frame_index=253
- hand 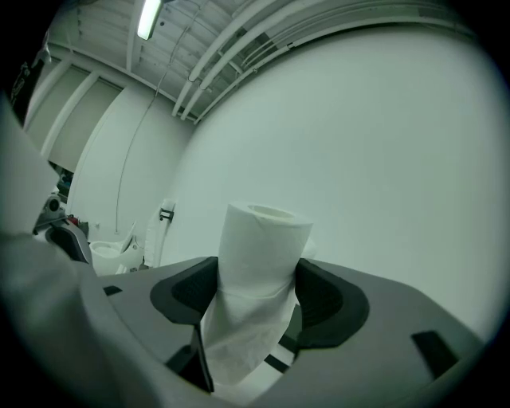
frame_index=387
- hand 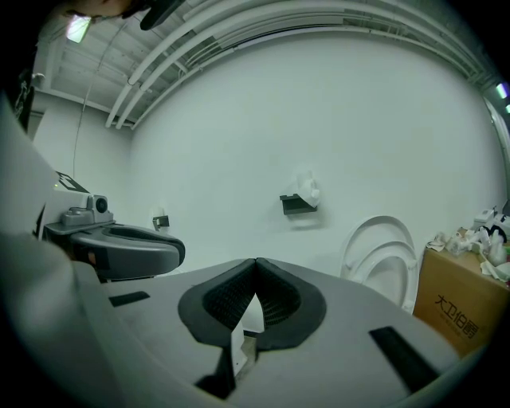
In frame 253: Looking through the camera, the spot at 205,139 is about 39.0 inches away.
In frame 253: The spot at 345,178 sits 7.7 inches from the camera.
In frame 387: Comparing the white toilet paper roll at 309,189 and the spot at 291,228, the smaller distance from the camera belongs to the white toilet paper roll at 309,189.
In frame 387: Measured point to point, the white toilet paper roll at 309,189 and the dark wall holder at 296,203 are 4.3 inches apart.
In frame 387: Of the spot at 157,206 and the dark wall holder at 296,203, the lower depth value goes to the dark wall holder at 296,203.
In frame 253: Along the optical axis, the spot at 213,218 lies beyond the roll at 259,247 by 15.1 inches.
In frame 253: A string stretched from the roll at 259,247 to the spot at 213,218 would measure 16.5 inches.
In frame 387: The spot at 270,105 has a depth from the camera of 24.0 inches.
